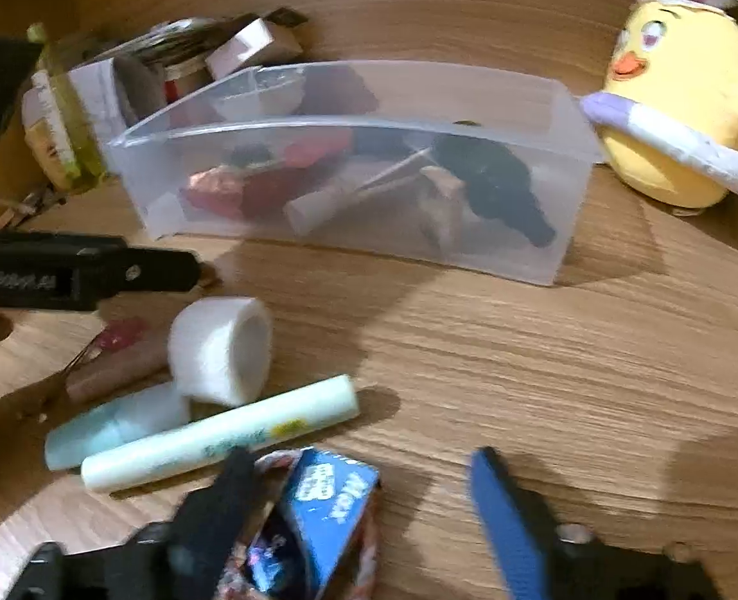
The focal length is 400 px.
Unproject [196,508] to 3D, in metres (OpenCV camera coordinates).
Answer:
(-0.037, 0.044, 0.071)

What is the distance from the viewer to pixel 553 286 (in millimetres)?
183

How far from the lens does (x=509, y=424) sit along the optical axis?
5.17 inches

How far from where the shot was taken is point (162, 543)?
5.8cm

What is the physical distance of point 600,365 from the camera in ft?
0.481

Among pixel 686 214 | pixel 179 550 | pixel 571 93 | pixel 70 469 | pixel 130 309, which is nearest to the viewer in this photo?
pixel 179 550

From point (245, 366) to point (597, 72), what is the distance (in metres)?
0.399

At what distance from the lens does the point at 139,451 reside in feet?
0.376

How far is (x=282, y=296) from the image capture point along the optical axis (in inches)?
7.46

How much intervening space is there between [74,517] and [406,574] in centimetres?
13.0

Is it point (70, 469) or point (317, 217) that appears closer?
point (70, 469)

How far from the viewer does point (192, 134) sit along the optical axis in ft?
0.576

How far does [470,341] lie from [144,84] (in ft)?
1.236

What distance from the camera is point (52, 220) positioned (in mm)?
319

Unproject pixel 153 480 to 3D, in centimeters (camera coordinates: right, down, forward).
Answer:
(-7.8, 6.2, 11.6)

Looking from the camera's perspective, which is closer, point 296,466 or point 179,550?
point 179,550

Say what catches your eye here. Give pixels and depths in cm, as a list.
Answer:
- small blue box (333, 502): 10.1 cm
- white tape roll (220, 350): 11.8 cm
- pale stick tube (220, 437): 12.0 cm
- light blue tube (110, 431): 12.1 cm

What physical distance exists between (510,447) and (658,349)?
0.315 ft
